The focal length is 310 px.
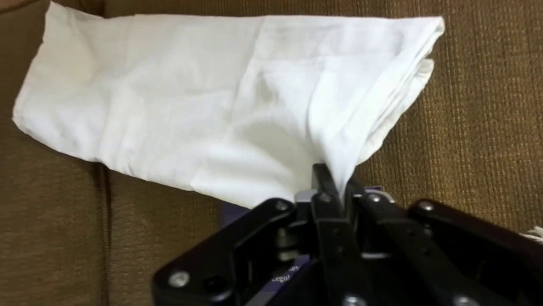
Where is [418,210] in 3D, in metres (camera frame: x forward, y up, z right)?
(0.118, -0.021, 0.055)

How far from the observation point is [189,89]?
333 millimetres

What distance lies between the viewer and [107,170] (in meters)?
0.410

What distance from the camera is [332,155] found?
6.15 inches

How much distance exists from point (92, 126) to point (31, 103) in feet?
0.306

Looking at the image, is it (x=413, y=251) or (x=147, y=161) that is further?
(x=147, y=161)

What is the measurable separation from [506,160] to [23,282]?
0.546 m

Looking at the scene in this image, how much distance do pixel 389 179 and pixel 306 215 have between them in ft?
0.596

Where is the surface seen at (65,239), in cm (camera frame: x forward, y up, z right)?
(38.5, -10.6, -25.7)

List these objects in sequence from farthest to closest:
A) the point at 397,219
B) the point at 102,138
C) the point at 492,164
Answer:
1. the point at 102,138
2. the point at 492,164
3. the point at 397,219

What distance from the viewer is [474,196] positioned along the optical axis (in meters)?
0.262

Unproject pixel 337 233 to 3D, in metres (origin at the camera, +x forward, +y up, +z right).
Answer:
(0.097, -0.025, 0.020)

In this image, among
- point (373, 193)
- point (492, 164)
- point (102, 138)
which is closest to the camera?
point (373, 193)

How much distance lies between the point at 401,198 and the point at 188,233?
22.0cm

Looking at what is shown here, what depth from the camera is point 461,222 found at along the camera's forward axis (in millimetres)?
110

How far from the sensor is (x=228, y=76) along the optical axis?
0.313 metres

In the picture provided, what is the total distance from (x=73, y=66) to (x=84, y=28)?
0.052 m

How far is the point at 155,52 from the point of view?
0.354m

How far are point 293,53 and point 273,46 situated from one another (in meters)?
0.023

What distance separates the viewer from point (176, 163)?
12.54 inches

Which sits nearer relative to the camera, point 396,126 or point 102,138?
point 396,126

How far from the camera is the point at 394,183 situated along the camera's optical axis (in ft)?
0.918

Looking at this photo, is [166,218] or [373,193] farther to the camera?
[166,218]
